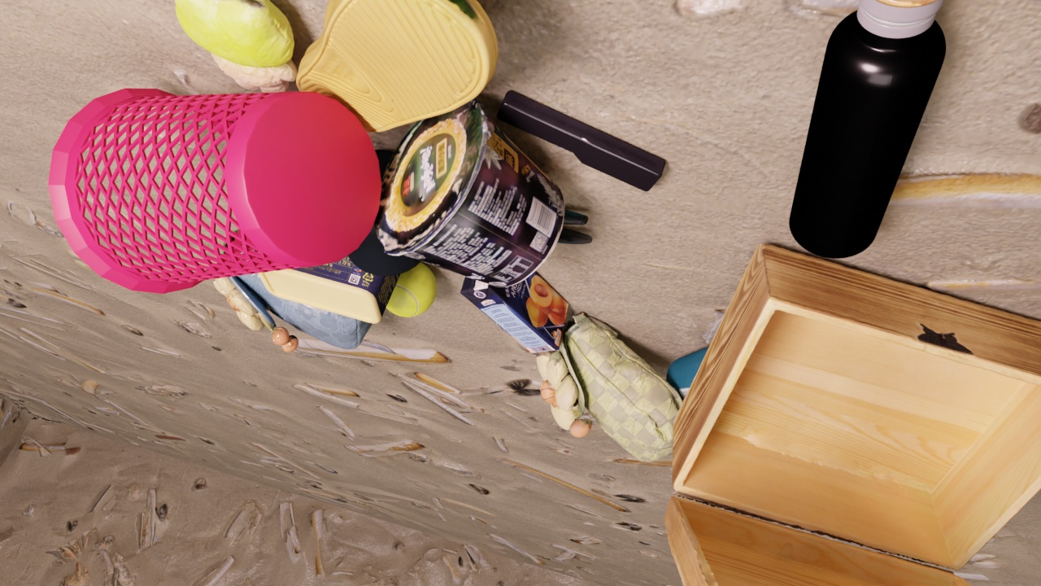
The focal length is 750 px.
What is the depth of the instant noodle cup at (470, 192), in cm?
60.9
